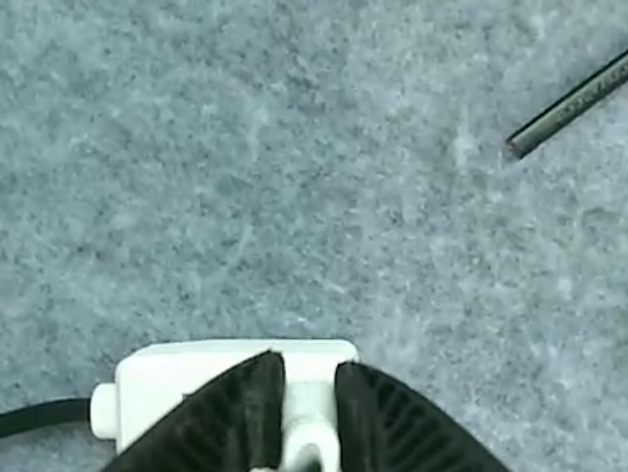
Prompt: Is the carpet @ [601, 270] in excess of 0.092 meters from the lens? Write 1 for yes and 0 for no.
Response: 1

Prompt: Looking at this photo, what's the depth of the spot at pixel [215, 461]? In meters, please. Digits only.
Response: 0.103

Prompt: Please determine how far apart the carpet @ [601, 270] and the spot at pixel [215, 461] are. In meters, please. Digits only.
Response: 0.108

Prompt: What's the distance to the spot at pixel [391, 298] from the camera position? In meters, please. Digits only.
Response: 0.180

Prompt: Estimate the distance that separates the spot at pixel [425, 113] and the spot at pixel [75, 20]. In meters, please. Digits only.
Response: 0.092

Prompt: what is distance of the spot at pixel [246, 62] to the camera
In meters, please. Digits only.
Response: 0.184

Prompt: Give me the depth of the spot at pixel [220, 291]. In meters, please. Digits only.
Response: 0.189

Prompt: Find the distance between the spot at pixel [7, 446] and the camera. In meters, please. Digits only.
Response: 0.200

